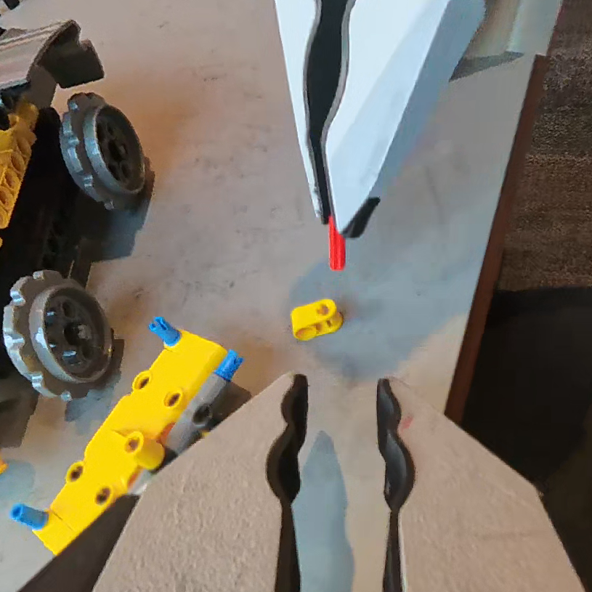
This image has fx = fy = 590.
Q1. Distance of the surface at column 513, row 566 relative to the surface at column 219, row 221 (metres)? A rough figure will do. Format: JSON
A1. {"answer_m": 0.18}

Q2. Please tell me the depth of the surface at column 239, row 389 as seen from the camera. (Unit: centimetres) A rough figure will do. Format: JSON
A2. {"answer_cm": 18}

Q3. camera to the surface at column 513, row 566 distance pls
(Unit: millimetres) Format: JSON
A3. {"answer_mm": 72}

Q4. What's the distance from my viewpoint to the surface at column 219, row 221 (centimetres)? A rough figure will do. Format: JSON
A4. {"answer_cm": 24}

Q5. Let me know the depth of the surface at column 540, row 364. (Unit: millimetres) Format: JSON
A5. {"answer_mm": 258}

